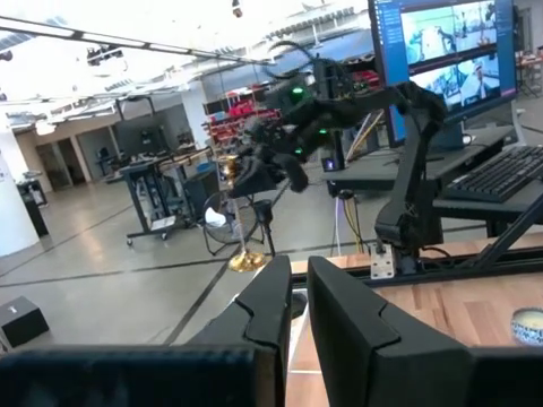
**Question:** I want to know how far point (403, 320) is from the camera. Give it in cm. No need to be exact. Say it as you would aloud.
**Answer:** Seven centimetres.

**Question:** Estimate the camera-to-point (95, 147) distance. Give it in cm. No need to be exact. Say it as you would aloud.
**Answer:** Five hundred six centimetres.

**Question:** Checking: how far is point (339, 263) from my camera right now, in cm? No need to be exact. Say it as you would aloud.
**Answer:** Eighty-two centimetres.

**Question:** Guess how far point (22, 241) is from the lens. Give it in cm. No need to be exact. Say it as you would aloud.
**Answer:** Four hundred twenty-one centimetres.

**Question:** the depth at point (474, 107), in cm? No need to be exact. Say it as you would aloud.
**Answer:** Ninety-nine centimetres.

